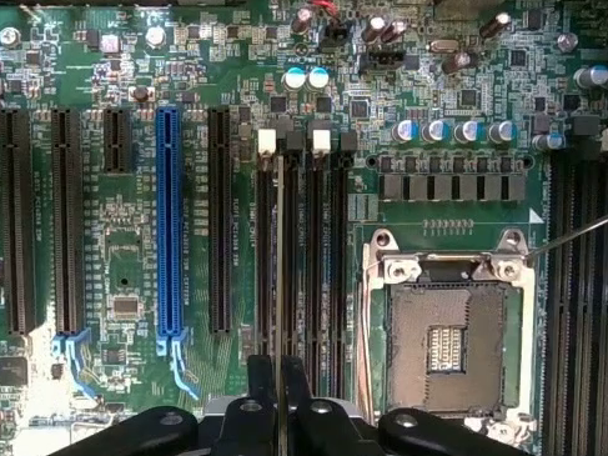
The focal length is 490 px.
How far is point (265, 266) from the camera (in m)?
0.203
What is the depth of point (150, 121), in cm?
20.0
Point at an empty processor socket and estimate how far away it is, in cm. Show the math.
Position in the image: (451, 339)
Endpoints: (391, 346), (502, 351)
Size in the image = sqrt((502 - 391)^2 + (351 - 346)^2) = 111 px
True size: about 4.8 cm
Depth = focal length * true size / size in the image = 490 * 4.8 / 111 = 21.2 cm
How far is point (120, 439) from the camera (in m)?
0.092
